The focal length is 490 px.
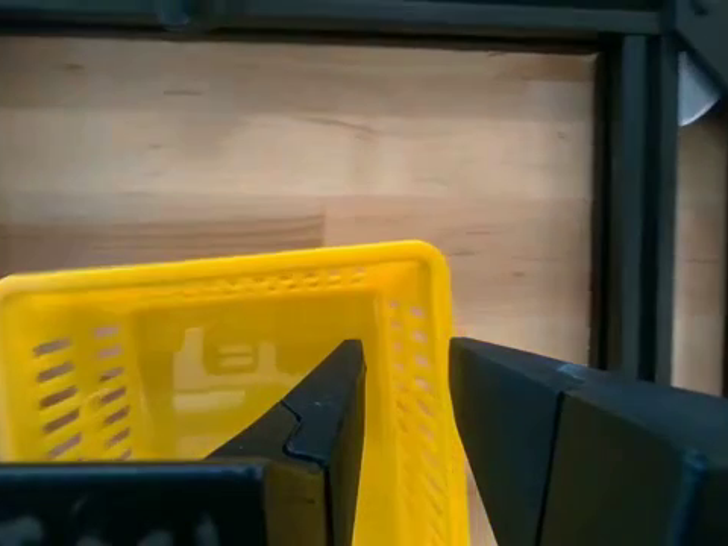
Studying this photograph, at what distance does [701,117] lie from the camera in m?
0.19

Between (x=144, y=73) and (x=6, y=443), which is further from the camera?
(x=144, y=73)

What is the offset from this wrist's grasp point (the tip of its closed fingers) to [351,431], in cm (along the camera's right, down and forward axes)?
(-1.3, 0.5, -3.5)

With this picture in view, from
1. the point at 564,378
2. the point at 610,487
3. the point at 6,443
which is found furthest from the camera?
the point at 6,443

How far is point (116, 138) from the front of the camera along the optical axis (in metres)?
0.17

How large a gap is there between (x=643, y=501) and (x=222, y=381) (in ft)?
0.50

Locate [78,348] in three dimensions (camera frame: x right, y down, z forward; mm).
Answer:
(-86, 22, 146)

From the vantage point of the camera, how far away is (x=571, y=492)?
0.06m

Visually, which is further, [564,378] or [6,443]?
[6,443]

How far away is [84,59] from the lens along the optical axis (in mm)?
171

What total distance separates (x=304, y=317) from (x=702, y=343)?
15.3 cm

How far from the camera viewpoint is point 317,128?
18.0 centimetres

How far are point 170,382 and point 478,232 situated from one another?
12.5cm

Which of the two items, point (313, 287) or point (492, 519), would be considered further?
point (313, 287)

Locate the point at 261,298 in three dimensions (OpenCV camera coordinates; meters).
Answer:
(-0.036, 0.009, 0.174)

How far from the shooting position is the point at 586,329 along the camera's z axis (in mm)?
190

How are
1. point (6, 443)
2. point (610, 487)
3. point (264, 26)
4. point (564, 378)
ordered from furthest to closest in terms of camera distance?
point (264, 26)
point (6, 443)
point (564, 378)
point (610, 487)

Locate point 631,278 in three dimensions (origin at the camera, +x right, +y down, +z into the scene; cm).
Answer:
(9.6, 0.2, 17.4)

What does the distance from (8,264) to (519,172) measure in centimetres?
18.8

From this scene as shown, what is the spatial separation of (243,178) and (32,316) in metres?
0.08

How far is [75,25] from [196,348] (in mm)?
117

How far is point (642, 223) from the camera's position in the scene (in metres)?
0.18

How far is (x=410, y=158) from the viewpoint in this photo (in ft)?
0.60

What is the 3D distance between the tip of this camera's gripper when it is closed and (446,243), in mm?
87

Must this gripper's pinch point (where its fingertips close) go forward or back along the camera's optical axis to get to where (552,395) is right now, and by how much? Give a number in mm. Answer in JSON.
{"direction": "back", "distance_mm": 44}

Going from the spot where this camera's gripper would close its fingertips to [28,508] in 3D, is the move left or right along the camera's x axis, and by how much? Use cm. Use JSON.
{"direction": "left", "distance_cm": 3.4}

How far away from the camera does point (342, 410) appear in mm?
70
